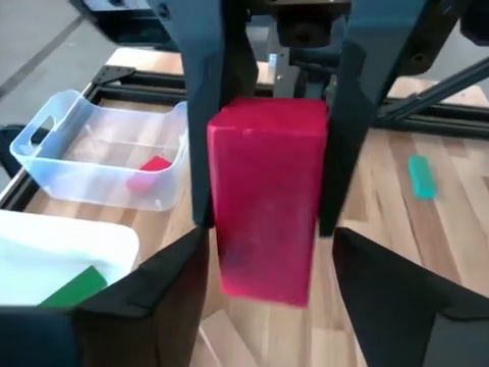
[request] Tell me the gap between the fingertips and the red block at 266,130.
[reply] The red block at 266,130 is 0.041 meters away.
